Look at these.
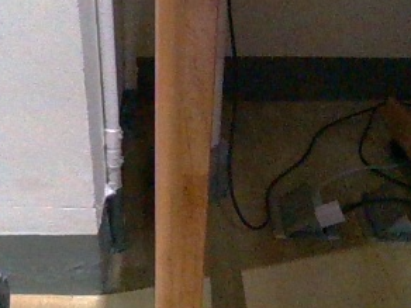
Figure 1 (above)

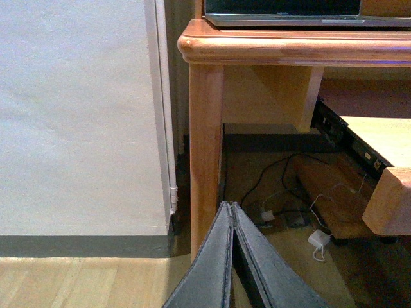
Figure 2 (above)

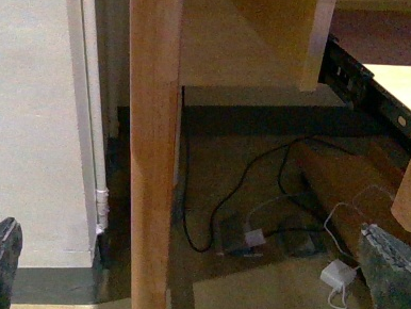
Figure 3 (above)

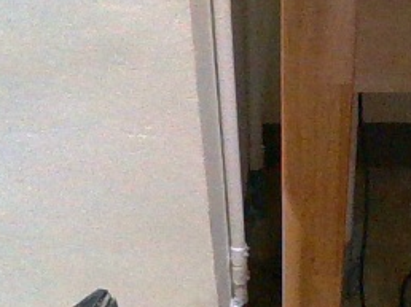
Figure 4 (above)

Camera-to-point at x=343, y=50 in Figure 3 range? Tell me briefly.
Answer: The depth is 12.9 inches.
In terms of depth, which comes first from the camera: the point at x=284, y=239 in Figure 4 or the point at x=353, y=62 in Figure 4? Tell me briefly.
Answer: The point at x=353, y=62 in Figure 4 is nearer.
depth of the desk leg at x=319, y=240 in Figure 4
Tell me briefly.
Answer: 14.8 inches.
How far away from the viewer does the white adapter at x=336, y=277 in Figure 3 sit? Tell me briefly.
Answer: Roughly 40.5 inches from the viewpoint.
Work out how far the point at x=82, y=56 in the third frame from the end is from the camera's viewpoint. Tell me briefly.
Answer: I'd say 21.1 inches.
